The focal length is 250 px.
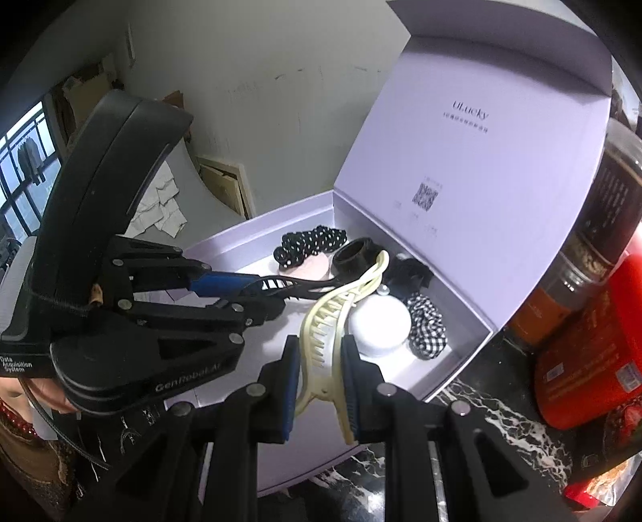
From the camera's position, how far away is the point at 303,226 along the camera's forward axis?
0.926ft

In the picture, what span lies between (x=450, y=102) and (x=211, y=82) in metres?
0.76

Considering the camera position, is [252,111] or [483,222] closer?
[483,222]

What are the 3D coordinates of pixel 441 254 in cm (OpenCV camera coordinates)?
(9.6, -1.8, 17.7)

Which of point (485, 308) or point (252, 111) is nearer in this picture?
point (485, 308)

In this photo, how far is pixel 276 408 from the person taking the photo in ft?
0.23

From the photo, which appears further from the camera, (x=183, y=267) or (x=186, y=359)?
(x=183, y=267)

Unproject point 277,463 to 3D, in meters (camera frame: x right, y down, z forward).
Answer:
(-0.032, 0.141, 0.148)

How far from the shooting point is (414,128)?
18.4 centimetres

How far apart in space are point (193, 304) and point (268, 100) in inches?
19.46

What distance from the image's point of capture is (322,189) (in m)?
0.54

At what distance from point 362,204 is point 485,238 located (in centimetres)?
12.9

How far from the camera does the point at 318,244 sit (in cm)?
24.4

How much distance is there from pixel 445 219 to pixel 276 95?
487mm

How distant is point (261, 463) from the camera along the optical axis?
14.8cm

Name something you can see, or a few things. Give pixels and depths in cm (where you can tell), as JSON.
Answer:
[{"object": "dark jar", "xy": [598, 225]}, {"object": "cream hair clip", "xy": [333, 317], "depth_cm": 12.3}, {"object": "checked scrunchie", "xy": [427, 325], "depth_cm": 17.9}]

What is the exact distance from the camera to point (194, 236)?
0.74 m

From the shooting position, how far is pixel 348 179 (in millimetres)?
253
